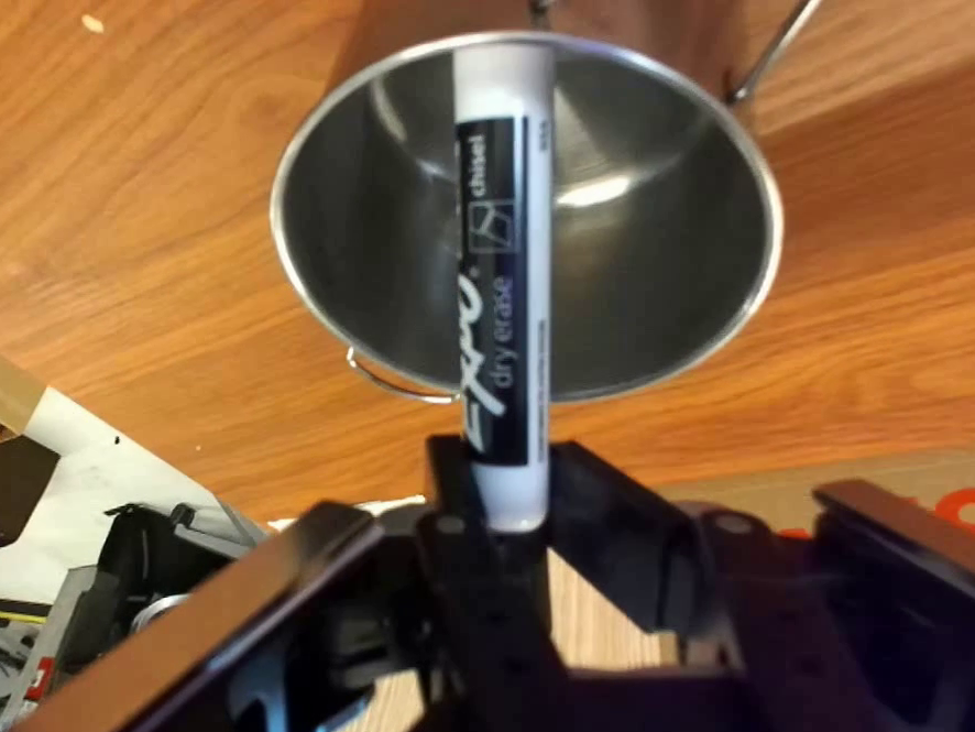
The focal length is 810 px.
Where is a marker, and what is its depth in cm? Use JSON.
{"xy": [500, 69], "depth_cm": 13.0}
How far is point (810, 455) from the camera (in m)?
0.31
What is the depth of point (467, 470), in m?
0.15
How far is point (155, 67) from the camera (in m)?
0.24
